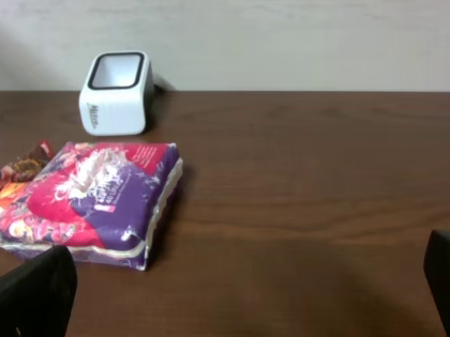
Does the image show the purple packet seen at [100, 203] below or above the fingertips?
Above.

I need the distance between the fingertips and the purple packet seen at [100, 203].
0.218 m.

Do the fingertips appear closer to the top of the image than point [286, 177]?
No.

